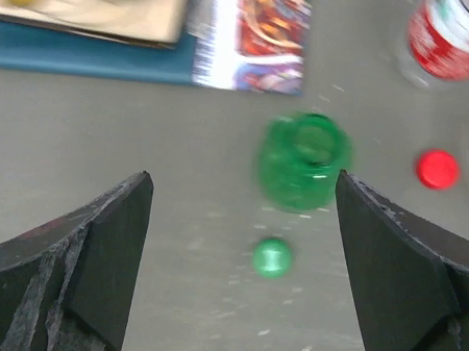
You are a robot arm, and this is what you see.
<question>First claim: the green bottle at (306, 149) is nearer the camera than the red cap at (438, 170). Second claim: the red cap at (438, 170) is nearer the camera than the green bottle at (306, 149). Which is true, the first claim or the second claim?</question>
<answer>The first claim</answer>
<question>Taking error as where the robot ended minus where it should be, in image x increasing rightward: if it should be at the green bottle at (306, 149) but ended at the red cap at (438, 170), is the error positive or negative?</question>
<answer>Positive</answer>
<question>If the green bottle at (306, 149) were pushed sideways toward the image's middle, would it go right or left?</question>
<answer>Left</answer>
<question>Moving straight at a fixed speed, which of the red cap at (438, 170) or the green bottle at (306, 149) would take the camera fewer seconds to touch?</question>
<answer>The green bottle</answer>
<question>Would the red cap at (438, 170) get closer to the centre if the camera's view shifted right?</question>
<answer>Yes</answer>
